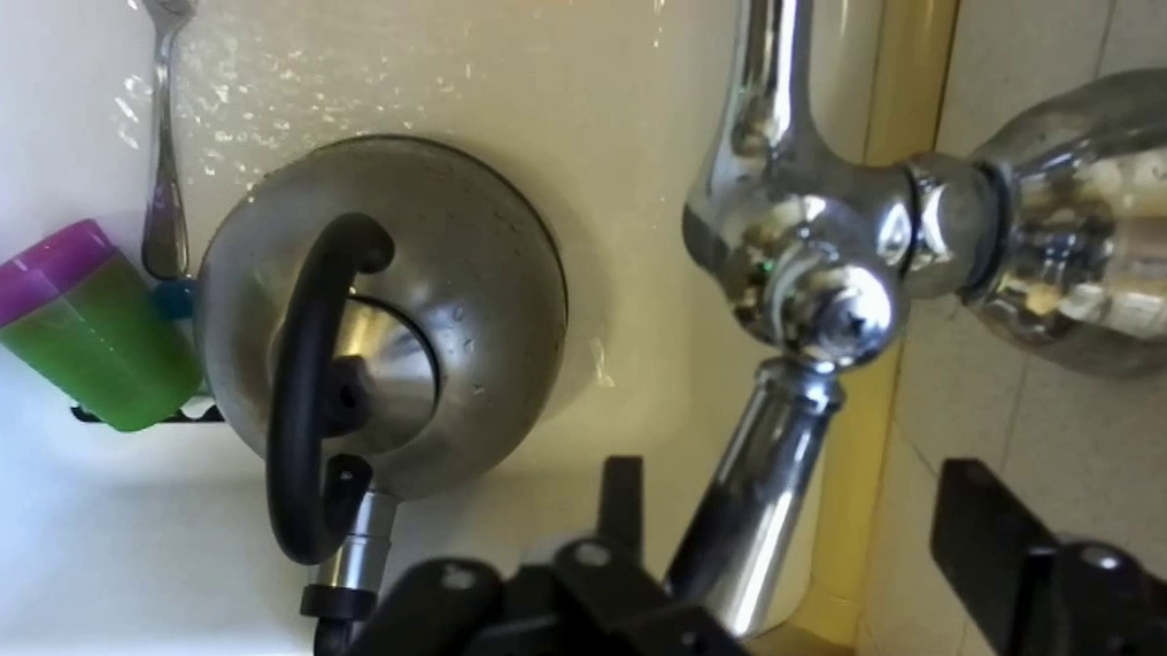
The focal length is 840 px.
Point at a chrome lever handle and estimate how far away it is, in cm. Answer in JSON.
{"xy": [758, 494], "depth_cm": 14.7}
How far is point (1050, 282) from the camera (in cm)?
18.9
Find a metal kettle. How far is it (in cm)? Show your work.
Location: (466, 287)
Edges: (241, 437), (568, 309)
Size in the image = √((568 - 241)² + (437 - 309)²) = 351 px
Physical size ≈ 17.7 cm
Depth = focal length × physical size / size in the image = 840 × 17.7 / 351 = 42.4 cm
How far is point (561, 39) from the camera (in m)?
0.443
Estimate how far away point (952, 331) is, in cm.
30.0
